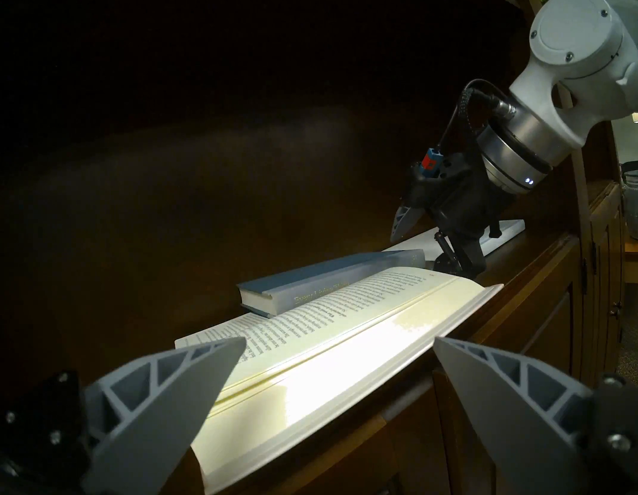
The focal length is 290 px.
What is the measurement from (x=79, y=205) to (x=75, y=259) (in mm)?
69

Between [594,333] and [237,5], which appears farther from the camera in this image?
[594,333]

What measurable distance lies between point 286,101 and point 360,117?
0.156 meters

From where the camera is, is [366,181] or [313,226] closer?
[313,226]

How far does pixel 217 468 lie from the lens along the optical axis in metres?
0.132

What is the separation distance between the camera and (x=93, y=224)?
1.164 feet

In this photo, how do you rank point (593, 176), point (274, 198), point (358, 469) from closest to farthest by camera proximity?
1. point (358, 469)
2. point (274, 198)
3. point (593, 176)

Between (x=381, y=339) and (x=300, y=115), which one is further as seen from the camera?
(x=300, y=115)

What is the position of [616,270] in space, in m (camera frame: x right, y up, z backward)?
(0.821, -0.056, -0.635)

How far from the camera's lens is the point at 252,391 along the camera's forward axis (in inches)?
6.82

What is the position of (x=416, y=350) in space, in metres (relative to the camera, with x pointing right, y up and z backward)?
(0.067, -0.071, -0.191)

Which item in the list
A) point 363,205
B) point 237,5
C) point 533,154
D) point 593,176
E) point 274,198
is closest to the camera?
point 533,154

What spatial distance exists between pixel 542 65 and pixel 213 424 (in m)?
0.330

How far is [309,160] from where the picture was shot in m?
0.510

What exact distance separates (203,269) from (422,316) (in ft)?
1.068

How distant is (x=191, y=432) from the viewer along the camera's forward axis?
0.081 meters

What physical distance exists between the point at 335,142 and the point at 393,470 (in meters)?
0.500

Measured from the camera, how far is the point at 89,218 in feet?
1.155

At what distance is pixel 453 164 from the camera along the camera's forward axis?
0.832ft

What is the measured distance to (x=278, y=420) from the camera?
15.4 cm

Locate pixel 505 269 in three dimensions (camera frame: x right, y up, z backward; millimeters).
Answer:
(248, -28, -357)

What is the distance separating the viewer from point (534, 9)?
14.39 inches

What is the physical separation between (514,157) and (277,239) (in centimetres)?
35.4
